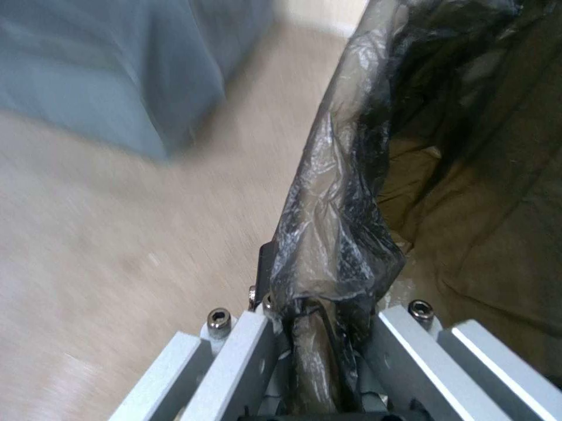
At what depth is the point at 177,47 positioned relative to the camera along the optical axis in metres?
0.486

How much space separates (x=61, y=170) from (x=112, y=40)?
10.40 inches

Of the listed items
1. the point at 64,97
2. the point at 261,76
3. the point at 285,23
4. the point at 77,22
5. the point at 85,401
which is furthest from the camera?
the point at 285,23

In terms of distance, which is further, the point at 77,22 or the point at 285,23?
the point at 285,23

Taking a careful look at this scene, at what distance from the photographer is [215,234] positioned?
1.796ft

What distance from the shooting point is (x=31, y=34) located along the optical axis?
537mm

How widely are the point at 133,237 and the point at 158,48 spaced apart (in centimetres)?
25.6

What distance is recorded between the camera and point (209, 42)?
1.803 feet

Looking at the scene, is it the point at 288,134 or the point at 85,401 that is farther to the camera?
the point at 288,134

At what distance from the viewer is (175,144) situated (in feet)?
2.092

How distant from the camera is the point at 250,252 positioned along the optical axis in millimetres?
529

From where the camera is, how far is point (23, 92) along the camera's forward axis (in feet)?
2.221

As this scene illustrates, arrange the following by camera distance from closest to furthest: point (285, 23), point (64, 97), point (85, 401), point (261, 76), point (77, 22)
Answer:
point (85, 401) < point (77, 22) < point (64, 97) < point (261, 76) < point (285, 23)

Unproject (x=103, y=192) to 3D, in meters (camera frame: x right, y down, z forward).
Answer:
(-0.362, -0.035, 0.587)

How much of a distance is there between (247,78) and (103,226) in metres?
0.525

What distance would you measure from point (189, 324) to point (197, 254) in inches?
4.04

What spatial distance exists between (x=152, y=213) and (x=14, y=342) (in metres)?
0.245

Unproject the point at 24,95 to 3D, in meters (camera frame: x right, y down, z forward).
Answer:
(-0.612, -0.217, 0.681)

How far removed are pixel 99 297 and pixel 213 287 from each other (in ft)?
0.599

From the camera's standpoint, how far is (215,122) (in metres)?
0.741

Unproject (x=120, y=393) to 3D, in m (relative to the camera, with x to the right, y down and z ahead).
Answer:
(-0.215, 0.182, 0.386)

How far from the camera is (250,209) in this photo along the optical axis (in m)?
0.589
